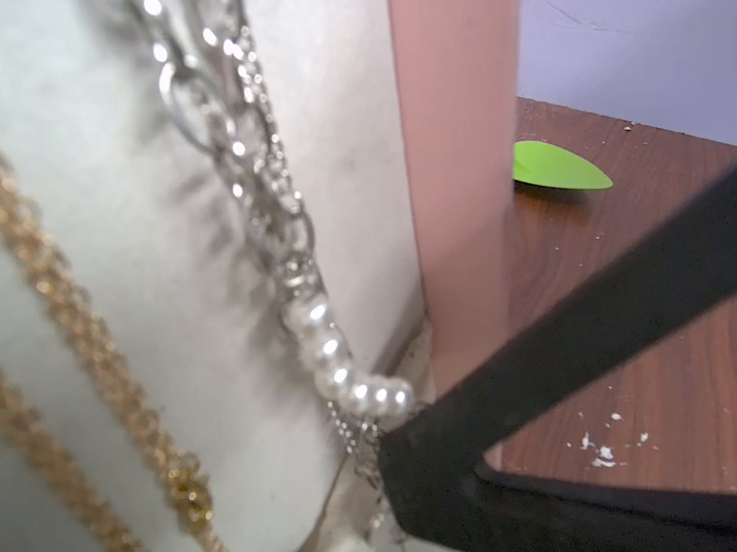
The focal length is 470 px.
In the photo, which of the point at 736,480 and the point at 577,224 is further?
the point at 577,224

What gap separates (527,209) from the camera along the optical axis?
38.0cm

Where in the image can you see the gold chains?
(30, 245)

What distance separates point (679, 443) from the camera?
0.250 metres

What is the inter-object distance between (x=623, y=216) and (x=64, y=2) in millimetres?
403

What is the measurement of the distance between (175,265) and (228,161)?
0.016m

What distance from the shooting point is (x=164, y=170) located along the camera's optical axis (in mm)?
60

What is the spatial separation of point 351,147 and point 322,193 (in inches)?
0.45

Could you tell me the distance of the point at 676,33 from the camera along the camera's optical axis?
49.4 cm

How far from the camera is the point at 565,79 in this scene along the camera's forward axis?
1.795ft

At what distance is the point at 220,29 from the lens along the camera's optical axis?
0.062 m

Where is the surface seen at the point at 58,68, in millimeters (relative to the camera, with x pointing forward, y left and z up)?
(47, 33, 20)

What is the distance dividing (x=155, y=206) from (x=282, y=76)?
0.093 ft

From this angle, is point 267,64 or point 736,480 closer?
point 267,64

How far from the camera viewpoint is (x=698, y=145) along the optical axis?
47.2 cm

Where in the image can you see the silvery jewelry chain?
[222,98]

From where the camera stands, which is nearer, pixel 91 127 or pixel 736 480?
pixel 91 127

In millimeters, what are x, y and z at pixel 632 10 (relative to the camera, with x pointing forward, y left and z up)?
(496, -246, 235)

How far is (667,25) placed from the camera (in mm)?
493
